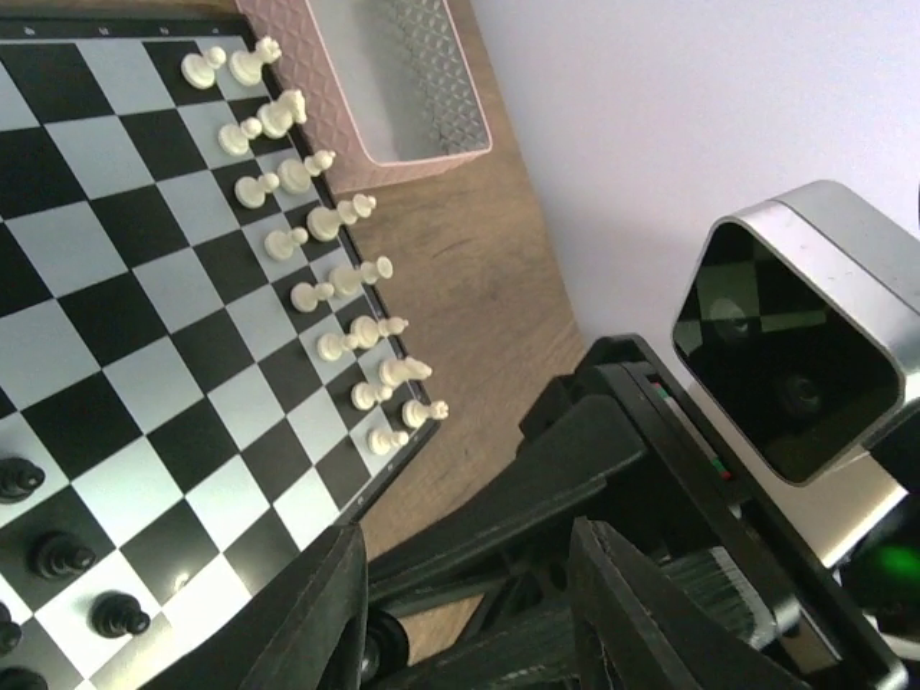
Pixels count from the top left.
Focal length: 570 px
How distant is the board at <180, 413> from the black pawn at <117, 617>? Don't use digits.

Eight centimetres

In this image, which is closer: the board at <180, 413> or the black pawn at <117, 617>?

The black pawn

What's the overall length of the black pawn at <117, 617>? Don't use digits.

Two centimetres

